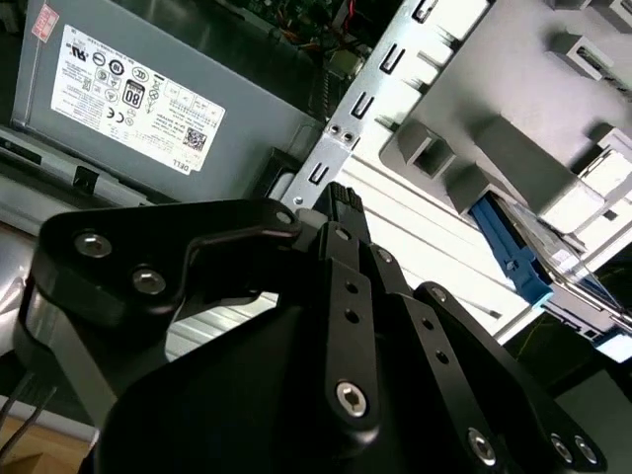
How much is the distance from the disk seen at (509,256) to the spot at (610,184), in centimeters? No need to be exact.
Around 16 cm.

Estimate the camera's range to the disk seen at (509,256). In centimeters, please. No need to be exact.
27 cm from the camera.

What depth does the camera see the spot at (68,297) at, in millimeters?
I'd say 69 mm.

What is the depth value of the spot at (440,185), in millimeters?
368 mm or so.

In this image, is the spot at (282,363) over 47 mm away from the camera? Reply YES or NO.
YES.

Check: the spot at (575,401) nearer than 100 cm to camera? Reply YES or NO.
NO.

